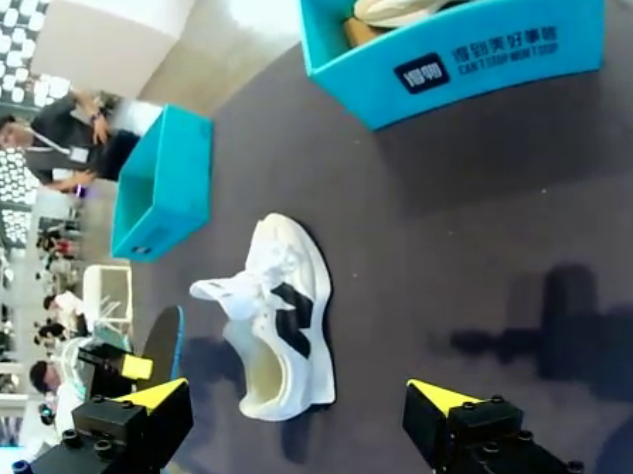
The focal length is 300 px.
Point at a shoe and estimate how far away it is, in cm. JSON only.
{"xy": [274, 303], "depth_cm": 36.4}
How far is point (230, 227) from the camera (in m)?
0.578
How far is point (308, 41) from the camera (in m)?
0.282
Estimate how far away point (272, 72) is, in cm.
54.4
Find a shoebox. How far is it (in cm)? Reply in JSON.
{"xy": [400, 91], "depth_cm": 28.8}
